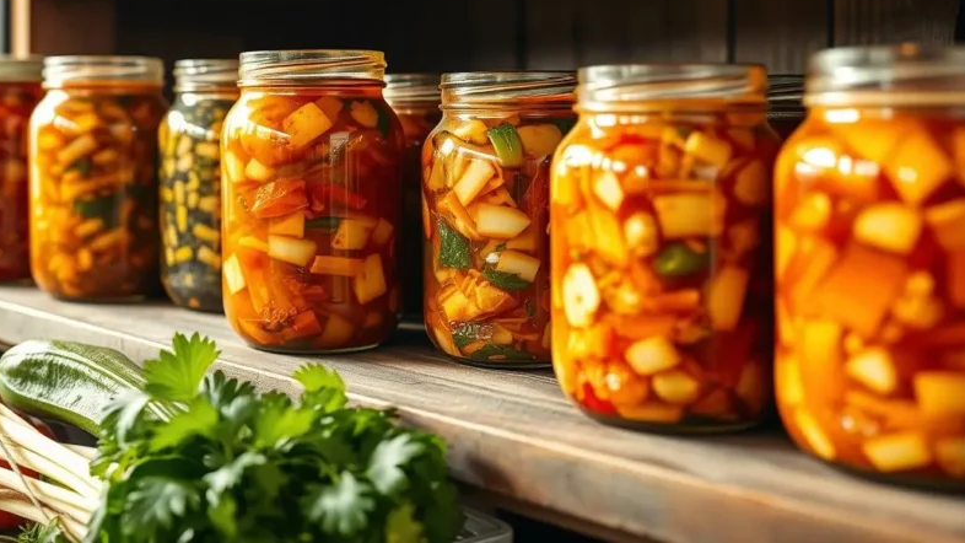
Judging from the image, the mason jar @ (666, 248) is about 16 centimetres long.
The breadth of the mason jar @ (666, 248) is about 10 centimetres.
